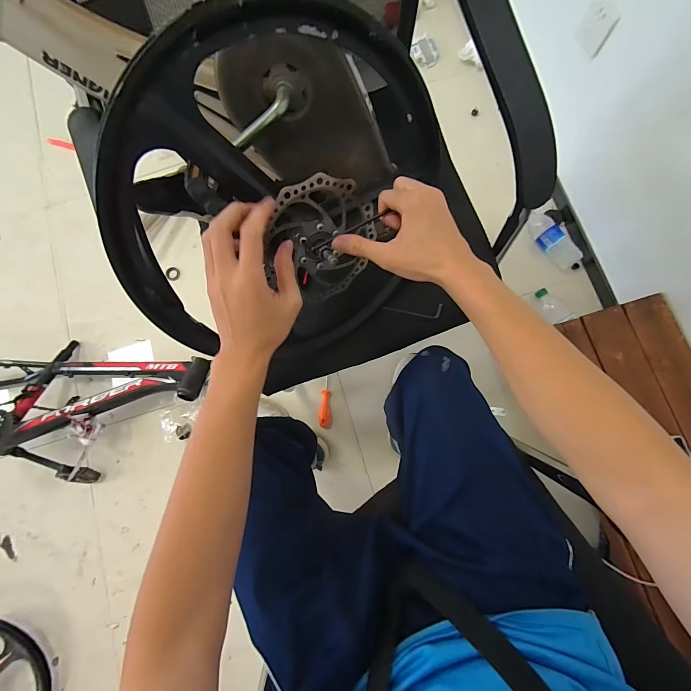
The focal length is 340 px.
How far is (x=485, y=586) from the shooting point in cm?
38.3

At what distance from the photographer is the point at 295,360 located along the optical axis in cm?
57.9

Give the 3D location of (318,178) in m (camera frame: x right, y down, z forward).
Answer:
(-0.027, -0.171, 0.345)

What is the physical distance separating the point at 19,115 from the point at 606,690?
7.978 feet

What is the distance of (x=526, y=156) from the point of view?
0.390 metres

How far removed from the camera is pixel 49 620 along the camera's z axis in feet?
3.295

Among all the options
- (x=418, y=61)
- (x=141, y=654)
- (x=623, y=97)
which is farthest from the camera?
(x=418, y=61)

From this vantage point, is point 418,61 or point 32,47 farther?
point 418,61

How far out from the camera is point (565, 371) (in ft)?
0.890

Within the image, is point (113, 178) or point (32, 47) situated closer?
point (113, 178)

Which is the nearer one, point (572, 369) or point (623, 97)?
point (572, 369)

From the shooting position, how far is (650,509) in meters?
0.221

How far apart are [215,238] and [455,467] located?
383 millimetres

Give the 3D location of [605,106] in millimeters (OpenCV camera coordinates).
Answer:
(620, -569, 801)

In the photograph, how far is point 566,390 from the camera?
27.1cm

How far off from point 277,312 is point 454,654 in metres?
0.397

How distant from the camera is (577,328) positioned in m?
0.785

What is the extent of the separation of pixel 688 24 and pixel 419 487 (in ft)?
3.170

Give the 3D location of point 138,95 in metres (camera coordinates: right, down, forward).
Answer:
(-0.168, -0.204, 0.276)

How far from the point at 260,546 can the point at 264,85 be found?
52.5cm

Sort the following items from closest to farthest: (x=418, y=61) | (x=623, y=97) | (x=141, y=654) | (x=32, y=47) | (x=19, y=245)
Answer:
(x=141, y=654) < (x=32, y=47) < (x=623, y=97) < (x=418, y=61) < (x=19, y=245)

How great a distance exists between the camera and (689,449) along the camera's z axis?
713mm

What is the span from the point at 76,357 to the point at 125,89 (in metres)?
1.100
